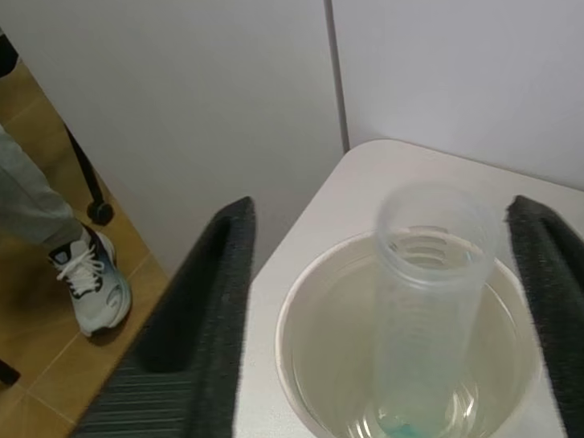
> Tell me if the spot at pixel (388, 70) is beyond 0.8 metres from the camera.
No
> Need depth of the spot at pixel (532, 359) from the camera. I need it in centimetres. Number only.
14.2
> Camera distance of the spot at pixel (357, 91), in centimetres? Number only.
34.3
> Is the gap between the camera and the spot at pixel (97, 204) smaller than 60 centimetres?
No
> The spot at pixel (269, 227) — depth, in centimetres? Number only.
59.3
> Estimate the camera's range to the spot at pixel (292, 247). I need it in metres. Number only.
0.322
